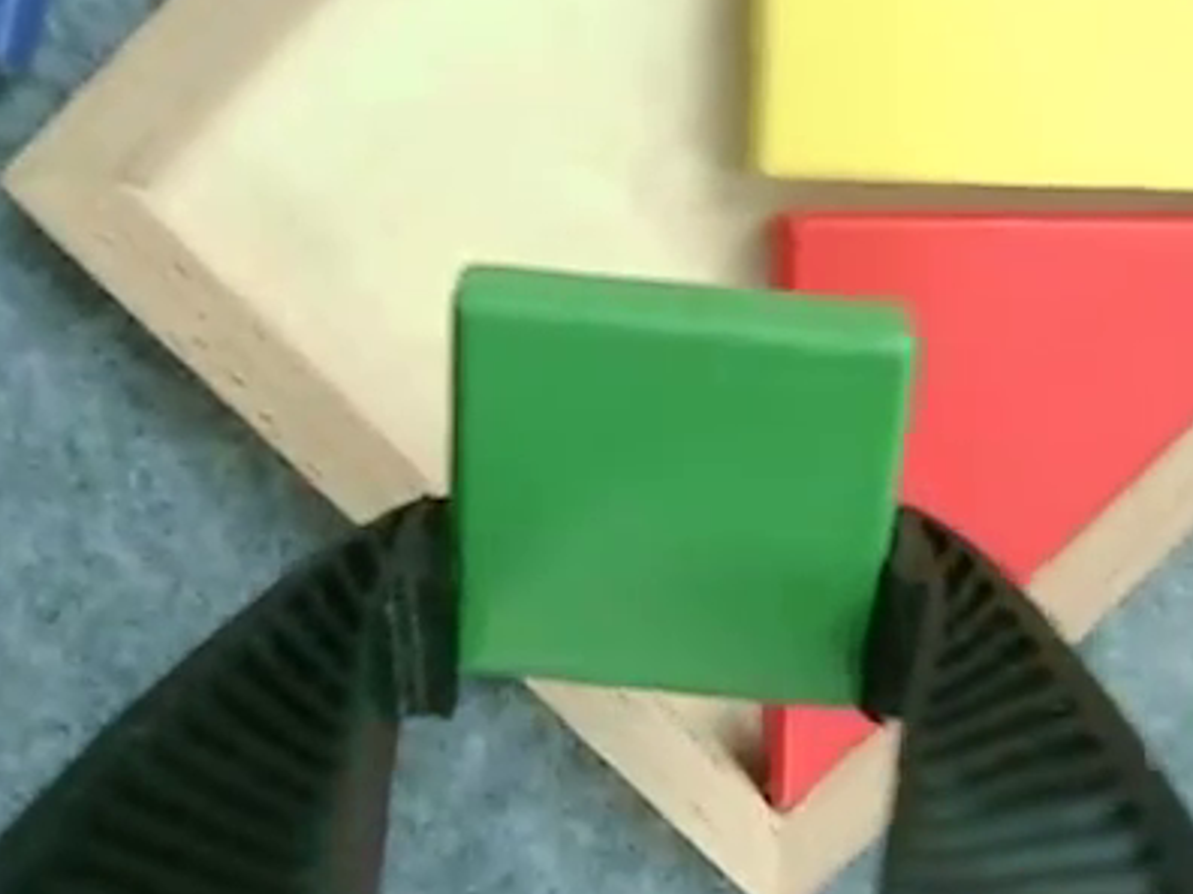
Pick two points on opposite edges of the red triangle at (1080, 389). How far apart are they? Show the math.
Actual size: about 3.6 cm
Opposite edges: (1080, 215), (1080, 531)
Size in pixels = 531 - 215 = 316 px
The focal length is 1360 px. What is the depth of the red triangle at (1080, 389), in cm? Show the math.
Distance = focal length * actual size / size in pixels = 1360 * 3.6 / 316 = 15.5 cm
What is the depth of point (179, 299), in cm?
14.5
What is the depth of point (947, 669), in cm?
10.0
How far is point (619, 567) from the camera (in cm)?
11.3
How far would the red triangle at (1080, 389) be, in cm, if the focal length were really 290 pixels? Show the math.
Distance = focal length * actual size / size in pixels = 290 * 3.6 / 316 = 3.3 cm
